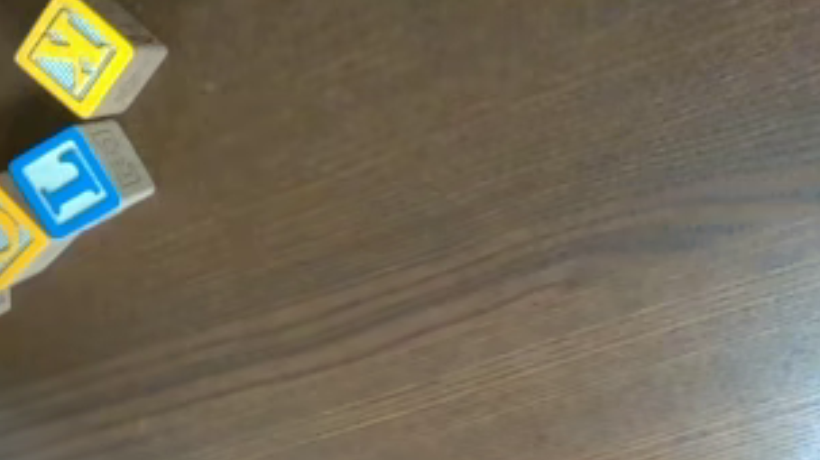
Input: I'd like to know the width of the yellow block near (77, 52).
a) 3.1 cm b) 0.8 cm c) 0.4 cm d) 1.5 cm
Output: a
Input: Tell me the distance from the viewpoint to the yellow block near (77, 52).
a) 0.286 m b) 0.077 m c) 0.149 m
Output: a
